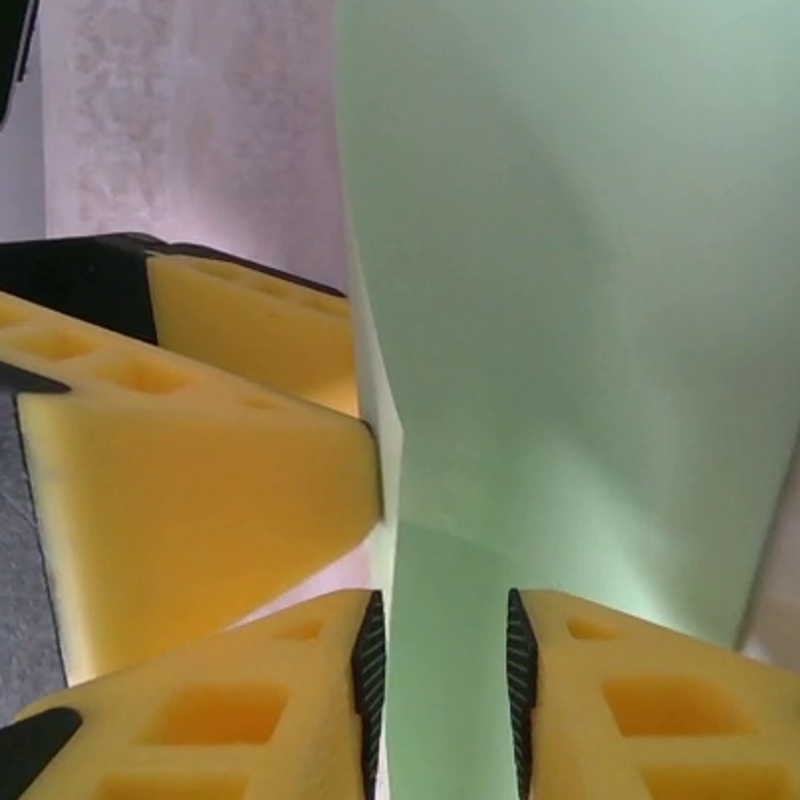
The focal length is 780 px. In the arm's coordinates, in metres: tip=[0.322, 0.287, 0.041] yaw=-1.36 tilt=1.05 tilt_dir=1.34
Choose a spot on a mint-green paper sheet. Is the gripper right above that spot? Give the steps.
Mint-green paper sheet: pixel (616, 94)
Spot straight below the gripper: (623, 576)
Offset right in the image ~ -0.001 m
Offset up in the image ~ 0.067 m
Image right, in the arm's axes = (cos(yaw), sin(yaw)) = (cos(-1.36), sin(-1.36)) = (0.209, -0.978)
Image up, in the arm's axes = (-sin(yaw), cos(yaw)) = (0.978, 0.209)
Move = offset right * image right + offset up * image up = -0.001 * (0.209, -0.978) + 0.067 * (0.978, 0.209) = (0.065, 0.015) m
New position = tip + move = (0.322, 0.287) + (0.065, 0.015) = (0.387, 0.302) m
Length of the move = sqrt(0.065**2 + 0.015**2) = 0.067 m
Lined up (within 0.02 m)? 0.067 >= 0.02, so no
